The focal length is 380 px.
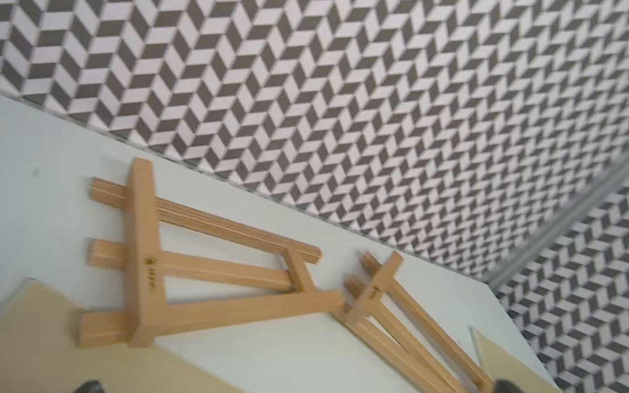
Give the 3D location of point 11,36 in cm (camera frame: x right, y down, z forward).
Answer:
(-33.3, -16.4, 36.8)

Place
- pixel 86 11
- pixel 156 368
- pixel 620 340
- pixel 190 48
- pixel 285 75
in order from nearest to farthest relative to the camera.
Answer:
1. pixel 156 368
2. pixel 86 11
3. pixel 190 48
4. pixel 285 75
5. pixel 620 340

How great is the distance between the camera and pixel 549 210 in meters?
0.90

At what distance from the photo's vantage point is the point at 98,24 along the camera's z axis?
0.39 m

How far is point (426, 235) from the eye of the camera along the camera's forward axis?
2.755 feet

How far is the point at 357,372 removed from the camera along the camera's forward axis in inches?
18.66

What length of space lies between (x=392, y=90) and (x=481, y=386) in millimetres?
412

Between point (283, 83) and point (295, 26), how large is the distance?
74 mm

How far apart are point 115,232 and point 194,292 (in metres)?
0.10

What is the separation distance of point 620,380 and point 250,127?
2.618ft

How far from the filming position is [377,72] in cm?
55.7

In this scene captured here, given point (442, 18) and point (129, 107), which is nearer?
point (129, 107)

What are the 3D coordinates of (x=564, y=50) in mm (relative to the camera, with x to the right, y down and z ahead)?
(376, -214, 632)

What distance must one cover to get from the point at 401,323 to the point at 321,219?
21.2cm

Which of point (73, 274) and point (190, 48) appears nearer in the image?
point (73, 274)

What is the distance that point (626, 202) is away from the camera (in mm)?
848

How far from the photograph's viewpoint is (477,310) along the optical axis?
0.85 metres

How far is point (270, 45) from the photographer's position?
1.571 feet

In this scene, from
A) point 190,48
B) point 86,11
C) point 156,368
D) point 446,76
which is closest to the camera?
point 156,368

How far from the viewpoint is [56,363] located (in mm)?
261

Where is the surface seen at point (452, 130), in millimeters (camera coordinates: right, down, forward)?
(224, -107, 673)

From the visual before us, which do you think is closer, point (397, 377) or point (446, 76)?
point (397, 377)

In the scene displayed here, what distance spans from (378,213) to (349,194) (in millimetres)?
86
